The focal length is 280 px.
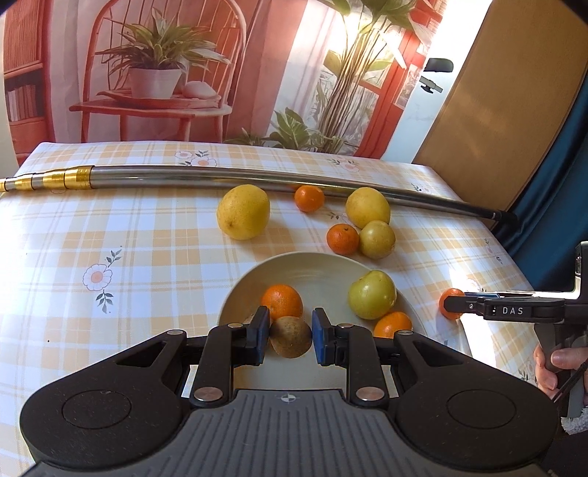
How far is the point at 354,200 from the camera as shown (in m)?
0.34

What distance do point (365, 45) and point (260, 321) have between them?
74.0 centimetres

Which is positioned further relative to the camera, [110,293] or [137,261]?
[137,261]

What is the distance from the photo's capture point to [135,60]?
1.555 ft

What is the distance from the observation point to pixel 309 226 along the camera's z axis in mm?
341

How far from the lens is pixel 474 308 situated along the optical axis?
232mm

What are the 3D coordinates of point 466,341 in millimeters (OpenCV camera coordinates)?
(222, 116, 278)

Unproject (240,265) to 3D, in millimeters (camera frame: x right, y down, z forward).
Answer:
(-48, 16, 272)

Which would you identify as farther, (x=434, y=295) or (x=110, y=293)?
(x=434, y=295)

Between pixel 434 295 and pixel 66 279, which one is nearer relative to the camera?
pixel 66 279

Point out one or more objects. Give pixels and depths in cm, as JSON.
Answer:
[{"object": "big lemon", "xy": [243, 212], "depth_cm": 26.1}, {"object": "brown kiwi", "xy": [291, 337], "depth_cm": 14.0}, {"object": "yellow-green fruit", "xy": [377, 239], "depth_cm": 30.6}, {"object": "long metal pole", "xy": [220, 177], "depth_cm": 32.6}, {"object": "mandarin", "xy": [282, 301], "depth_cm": 21.5}, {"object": "cream plate", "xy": [304, 257], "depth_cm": 26.7}]

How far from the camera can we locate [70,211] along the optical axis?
24.8 cm

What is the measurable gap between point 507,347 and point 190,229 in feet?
1.49

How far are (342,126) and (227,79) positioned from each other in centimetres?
35.1

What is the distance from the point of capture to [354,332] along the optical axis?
0.10 metres

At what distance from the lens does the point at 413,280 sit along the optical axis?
327 mm

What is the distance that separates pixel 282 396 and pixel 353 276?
0.23 meters

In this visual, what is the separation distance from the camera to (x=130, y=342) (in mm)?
186
